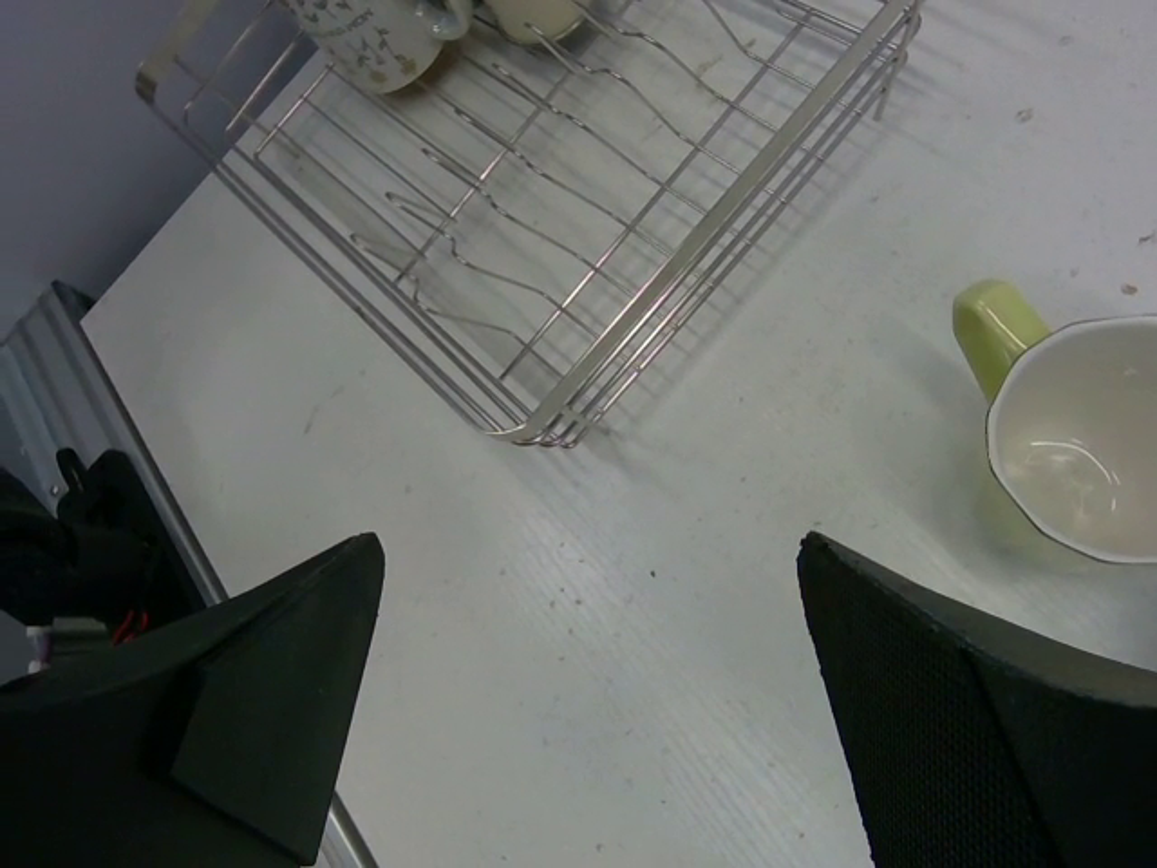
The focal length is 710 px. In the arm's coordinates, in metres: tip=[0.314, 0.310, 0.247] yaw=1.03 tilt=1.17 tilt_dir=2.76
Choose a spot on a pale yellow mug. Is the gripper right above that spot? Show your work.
Pale yellow mug: at (1071, 393)
Going straight down, the gripper lands at: (749, 594)
Gap right in the image ≈ 0.134 m
Gap up in the image ≈ 0.066 m
Image right, in the arm's axes = (cos(yaw), sin(yaw)) = (cos(1.03), sin(1.03)) = (0.515, 0.857)
Image up, in the arm's axes = (-sin(yaw), cos(yaw)) = (-0.857, 0.515)
Move = gap right × image right + gap up × image up = 0.134 × (0.515, 0.857) + 0.066 × (-0.857, 0.515) = (0.012, 0.149) m
New position = tip + move = (0.314, 0.310) + (0.012, 0.149) = (0.326, 0.459) m
Distance to move = √(0.012² + 0.149²) = 0.149 m
Lined up (within 0.02 m)? 0.149 ≥ 0.02, so no
